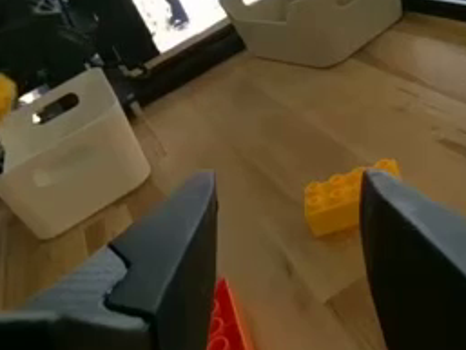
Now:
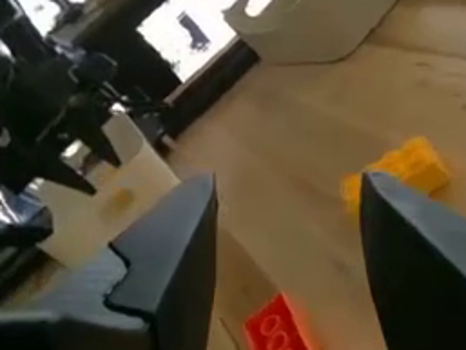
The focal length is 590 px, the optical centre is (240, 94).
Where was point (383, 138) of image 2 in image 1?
[353, 153]
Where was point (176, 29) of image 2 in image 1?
[158, 1]
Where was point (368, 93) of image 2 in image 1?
[347, 106]
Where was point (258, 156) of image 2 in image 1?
[224, 143]
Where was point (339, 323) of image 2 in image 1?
[276, 321]
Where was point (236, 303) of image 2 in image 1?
hidden
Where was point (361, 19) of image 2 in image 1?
[355, 33]
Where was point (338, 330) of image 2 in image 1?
[273, 328]
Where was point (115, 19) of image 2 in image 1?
out of view
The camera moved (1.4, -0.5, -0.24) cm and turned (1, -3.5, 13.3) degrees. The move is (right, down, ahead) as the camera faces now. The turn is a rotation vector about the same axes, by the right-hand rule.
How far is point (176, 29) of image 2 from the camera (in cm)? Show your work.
Match in image 1: (158, 1)
Lens distortion: small
With the camera's turn undone = (158, 1) rotated by (-1, 3.5, -13.3) degrees = (177, 29)
Shift in x = 177 − 176 = 1 px, too small to triangulate
Estimated depth ≈ 121.6 cm
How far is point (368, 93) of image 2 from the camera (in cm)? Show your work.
Match in image 1: (347, 106)
Lens distortion: small
With the camera's turn undone = (347, 106) rotated by (-1, 3.5, -13.3) degrees = (385, 87)
Shift in x = 385 − 368 = 17 px
Pixels from centre = 385 − 240 = 145 px
Depth = (focal length × move right − pixels from centre × move ahead) ÷ shift = (590 × 1.4 − 145 × (-0.24)) ÷ 17 = (826 − (-34.8)) ÷ 17 = 860.8 ÷ 17 = 50.6 cm
